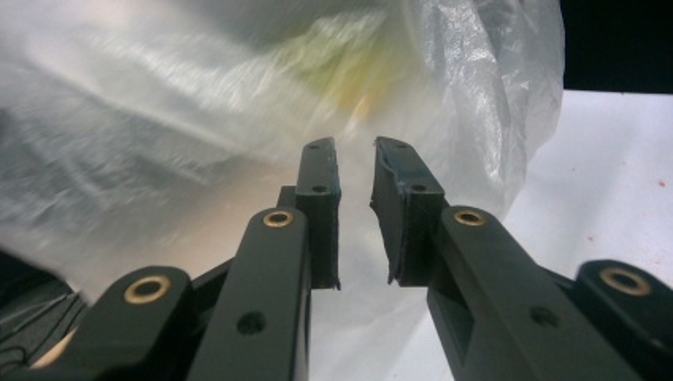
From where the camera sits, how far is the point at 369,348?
22.6 cm

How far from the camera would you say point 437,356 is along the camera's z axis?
0.211 metres

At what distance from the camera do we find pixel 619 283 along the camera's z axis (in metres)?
0.063

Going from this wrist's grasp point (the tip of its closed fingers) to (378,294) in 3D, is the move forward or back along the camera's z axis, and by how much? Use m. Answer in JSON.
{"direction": "forward", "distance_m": 0.146}

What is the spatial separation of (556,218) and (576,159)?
7.5 cm

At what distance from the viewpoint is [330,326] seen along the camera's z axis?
24.5 cm

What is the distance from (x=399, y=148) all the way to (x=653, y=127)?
323 millimetres

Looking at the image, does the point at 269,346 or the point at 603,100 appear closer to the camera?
the point at 269,346

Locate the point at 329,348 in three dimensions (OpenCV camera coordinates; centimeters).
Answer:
(-0.5, 10.7, 23.3)

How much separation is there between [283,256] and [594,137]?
35.6 centimetres

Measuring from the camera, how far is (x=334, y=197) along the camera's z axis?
86 millimetres

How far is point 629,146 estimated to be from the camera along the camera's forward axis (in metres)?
0.296

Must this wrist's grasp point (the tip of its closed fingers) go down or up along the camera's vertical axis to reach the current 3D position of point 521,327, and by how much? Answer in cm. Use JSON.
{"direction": "down", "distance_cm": 2.5}

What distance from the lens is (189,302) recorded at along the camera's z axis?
0.204ft

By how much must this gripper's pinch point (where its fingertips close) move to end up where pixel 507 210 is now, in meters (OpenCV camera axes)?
(0.131, 0.020, 0.167)

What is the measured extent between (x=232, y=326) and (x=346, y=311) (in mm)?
210

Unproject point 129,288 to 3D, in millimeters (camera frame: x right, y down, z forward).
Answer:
(-37, 17, 60)

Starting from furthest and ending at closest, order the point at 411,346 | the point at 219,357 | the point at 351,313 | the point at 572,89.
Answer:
the point at 572,89 → the point at 351,313 → the point at 411,346 → the point at 219,357

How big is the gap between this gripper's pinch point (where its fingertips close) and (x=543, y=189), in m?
0.242

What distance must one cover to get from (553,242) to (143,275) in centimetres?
26.6

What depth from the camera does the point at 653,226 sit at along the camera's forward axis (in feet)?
0.775

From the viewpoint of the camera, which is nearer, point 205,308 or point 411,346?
point 205,308

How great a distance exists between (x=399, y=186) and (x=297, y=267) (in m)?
0.040

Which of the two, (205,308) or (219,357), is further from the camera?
(205,308)

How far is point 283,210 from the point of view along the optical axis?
0.266 feet

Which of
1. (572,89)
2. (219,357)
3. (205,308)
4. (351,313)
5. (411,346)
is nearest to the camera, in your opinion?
(219,357)

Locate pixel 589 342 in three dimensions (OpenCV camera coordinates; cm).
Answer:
(3.6, 2.1, 4.8)
